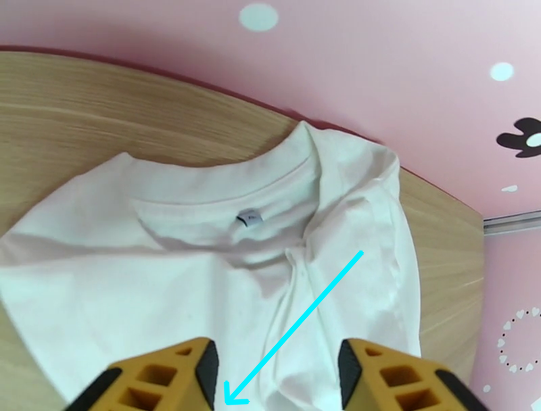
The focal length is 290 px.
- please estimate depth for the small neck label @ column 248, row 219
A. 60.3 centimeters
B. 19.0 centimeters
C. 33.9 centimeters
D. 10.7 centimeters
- B.
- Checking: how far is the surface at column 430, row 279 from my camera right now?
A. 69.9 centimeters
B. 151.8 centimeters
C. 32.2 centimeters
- C.
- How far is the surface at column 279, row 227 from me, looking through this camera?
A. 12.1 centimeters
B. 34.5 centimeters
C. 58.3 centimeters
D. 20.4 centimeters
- D.
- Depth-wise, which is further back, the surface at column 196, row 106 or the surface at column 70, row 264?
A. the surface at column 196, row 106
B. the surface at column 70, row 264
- A.
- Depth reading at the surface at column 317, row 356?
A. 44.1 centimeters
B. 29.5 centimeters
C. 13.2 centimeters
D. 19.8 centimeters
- D.
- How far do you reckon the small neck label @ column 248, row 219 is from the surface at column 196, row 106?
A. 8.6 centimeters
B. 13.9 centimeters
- A.
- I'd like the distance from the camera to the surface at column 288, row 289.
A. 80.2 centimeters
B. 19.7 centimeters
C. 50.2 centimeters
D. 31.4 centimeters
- B.
